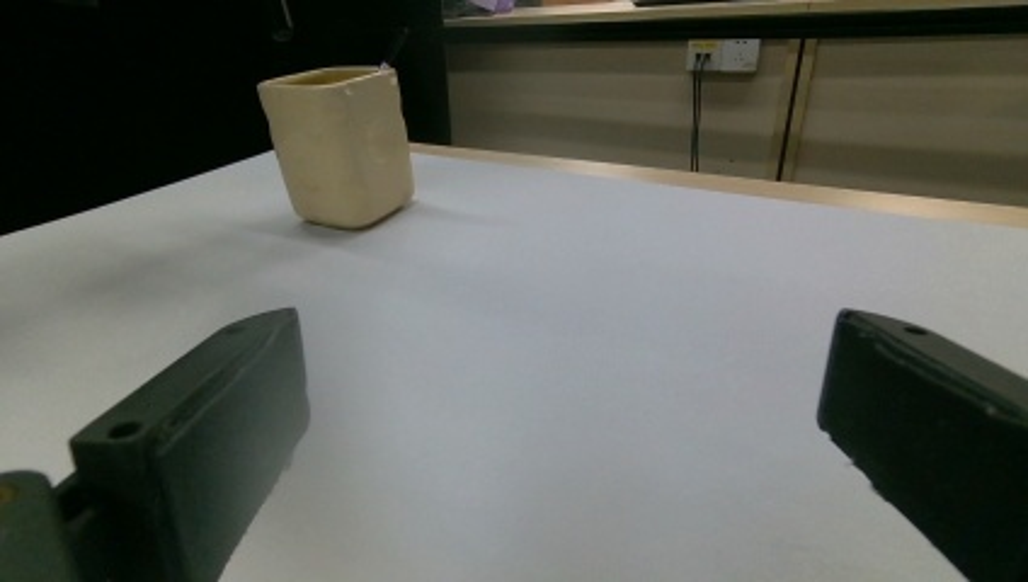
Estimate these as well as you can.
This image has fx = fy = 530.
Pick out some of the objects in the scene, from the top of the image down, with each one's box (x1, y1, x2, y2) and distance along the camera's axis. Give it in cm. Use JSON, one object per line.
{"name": "white power outlet", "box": [720, 39, 761, 73], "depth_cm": 130.2}
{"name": "white power outlet", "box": [686, 39, 723, 70], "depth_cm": 131.8}
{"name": "black power cord", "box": [689, 53, 710, 172], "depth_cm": 134.2}
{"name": "beige ceramic cup", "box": [257, 68, 415, 228], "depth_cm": 36.9}

